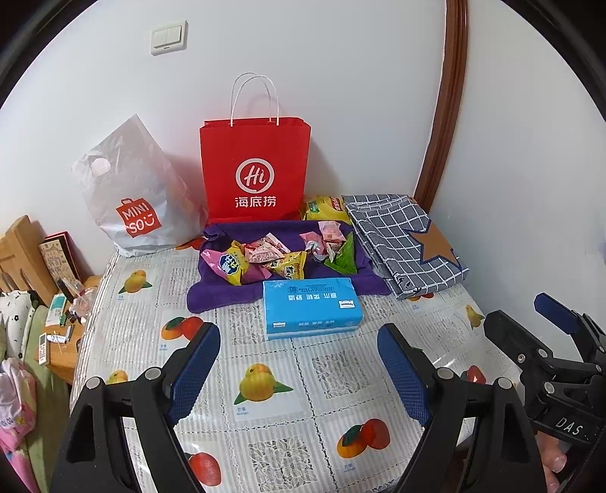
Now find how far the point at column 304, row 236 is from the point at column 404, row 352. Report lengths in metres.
0.451 metres
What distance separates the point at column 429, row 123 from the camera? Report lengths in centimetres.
56.4 centimetres
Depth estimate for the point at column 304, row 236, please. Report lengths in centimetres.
52.5 centimetres
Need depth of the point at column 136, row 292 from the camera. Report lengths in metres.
0.400 metres
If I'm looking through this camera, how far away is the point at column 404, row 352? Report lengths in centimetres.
8.7 centimetres
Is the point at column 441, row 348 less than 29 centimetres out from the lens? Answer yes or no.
No
